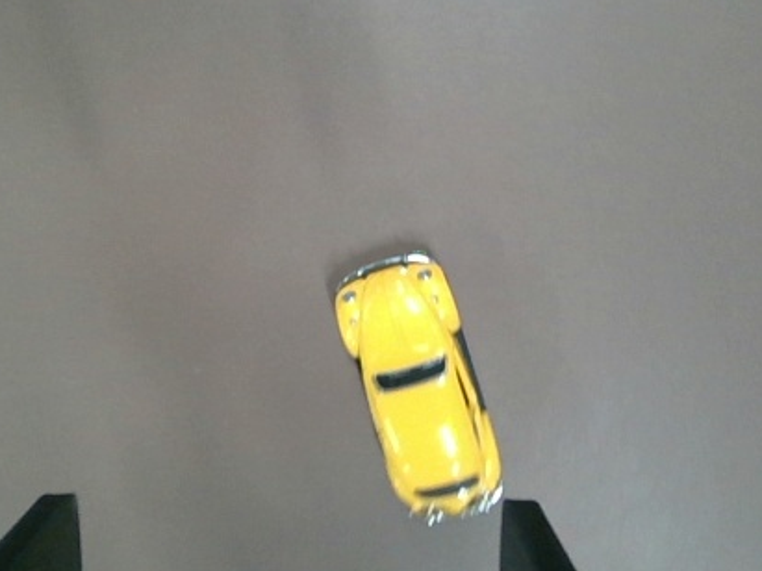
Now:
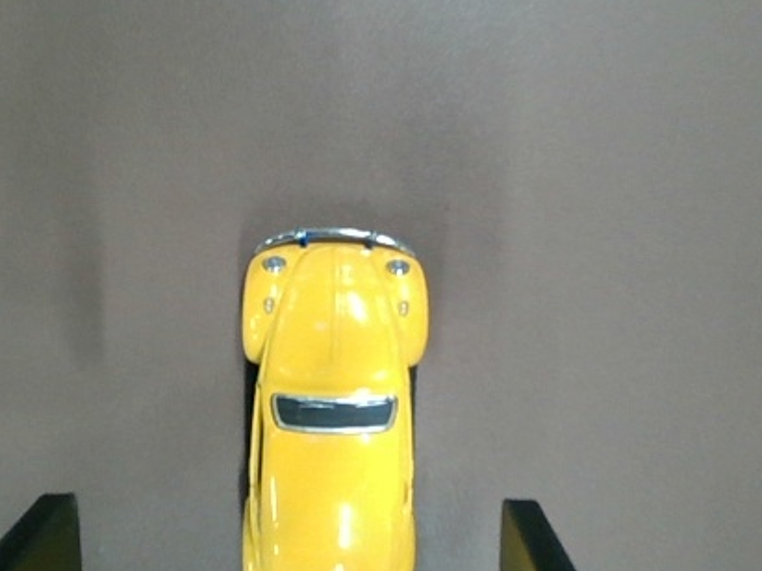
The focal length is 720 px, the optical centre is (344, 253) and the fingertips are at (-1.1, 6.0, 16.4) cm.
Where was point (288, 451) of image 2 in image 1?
[392, 405]
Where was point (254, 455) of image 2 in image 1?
[374, 414]
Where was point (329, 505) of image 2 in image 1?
[428, 430]
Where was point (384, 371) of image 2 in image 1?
[434, 340]
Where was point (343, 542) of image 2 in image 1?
[447, 450]
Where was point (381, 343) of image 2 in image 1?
[426, 324]
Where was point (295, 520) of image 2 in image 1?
[411, 445]
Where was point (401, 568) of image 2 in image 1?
[489, 455]
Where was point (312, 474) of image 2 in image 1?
[411, 415]
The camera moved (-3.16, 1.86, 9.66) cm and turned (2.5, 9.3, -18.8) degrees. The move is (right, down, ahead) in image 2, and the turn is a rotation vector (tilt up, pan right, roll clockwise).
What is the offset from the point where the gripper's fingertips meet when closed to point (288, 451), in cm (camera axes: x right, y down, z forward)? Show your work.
In image 1: (392, 405)
Lens distortion: small
Corrected for the turn = (392, 405) rotated by (-2.5, -9.3, 18.8) degrees = (219, 427)
Disparity in x = 219 - 288 = -69 px
Pixels from centre = 219 - 344 = -125 px
Depth = (focal length × move right - pixels from centre × move ahead) / disparity = (720 × (-3.16) - (-125) × 9.66) / (-69) = (-2275.2 - (-1207.5)) / (-69) = -1067.7 / (-69) = 15.5 cm
Right of the camera = (x - centre x) × depth / focal length = (288 - 344) × 15.5 / 720 = -1.2 cm
Down from the camera = (y - centre y) × depth / focal length = (451 - 253) × 15.5 / 720 = 4.3 cm
From the fingertips = (right, down, depth) - fingertips = (-1.2, 4.3, 15.5) - (-1.1, 6.0, 16.4) = (-0.1, -1.7, -0.9) cm
Would closing now pinch that exact spot? maybe
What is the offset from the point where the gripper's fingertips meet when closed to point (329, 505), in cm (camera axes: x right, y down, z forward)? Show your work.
In image 1: (428, 430)
Lens distortion: small
Corrected for the turn = (428, 430) rotated by (-2.5, -9.3, 18.8) degrees = (246, 462)
Disparity in x = 246 - 329 = -83 px
Pixels from centre = 246 - 344 = -98 px
Depth = (focal length × move right - pixels from centre × move ahead) / disparity = (720 × (-3.16) - (-98) × 9.66) / (-83) = (-2275.2 - (-946.68)) / (-83) = -1328.52 / (-83) = 16.0 cm
Right of the camera = (x - centre x) × depth / focal length = (329 - 344) × 16.0 / 720 = -0.3 cm
Down from the camera = (y - centre y) × depth / focal length = (505 - 253) × 16.0 / 720 = 5.6 cm
From the fingertips = (right, down, depth) - fingertips = (-0.3, 5.6, 16.0) - (-1.1, 6.0, 16.4) = (0.8, -0.4, -0.4) cm
Would closing now pinch that exact spot? yes
